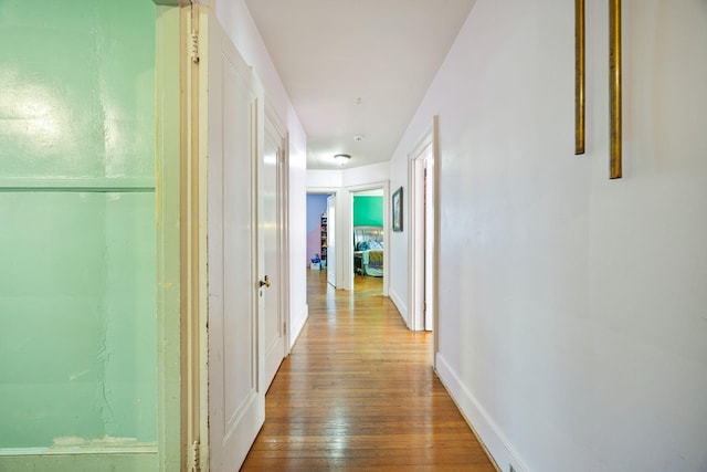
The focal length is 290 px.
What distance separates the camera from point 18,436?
1304 mm

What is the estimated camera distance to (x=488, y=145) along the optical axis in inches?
61.2

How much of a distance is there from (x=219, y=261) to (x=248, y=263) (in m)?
0.34

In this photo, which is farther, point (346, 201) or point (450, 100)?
point (346, 201)

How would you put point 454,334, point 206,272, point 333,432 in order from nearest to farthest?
point 206,272
point 333,432
point 454,334

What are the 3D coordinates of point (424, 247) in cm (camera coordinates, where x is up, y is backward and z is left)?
(-14, -355, -89)

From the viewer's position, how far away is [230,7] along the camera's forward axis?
1477 millimetres

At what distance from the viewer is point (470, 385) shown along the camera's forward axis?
176cm

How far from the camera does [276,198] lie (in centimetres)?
249

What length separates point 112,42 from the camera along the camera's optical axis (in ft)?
4.15

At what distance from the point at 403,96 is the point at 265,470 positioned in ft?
10.1

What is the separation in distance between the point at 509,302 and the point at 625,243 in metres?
0.64

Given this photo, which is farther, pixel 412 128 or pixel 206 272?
pixel 412 128

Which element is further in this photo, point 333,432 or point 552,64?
point 333,432

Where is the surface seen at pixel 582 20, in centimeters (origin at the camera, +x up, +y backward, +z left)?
(67, -88, -71)

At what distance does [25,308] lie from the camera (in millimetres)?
1289

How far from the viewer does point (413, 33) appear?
1896 mm

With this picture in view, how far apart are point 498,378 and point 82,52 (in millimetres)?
2480

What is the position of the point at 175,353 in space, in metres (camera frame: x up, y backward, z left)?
(-0.44, -1.08, 0.67)

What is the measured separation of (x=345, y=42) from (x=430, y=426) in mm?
2575

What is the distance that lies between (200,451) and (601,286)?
1517mm

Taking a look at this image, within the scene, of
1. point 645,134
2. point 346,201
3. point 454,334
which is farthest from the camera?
point 346,201

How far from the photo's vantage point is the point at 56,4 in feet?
4.12
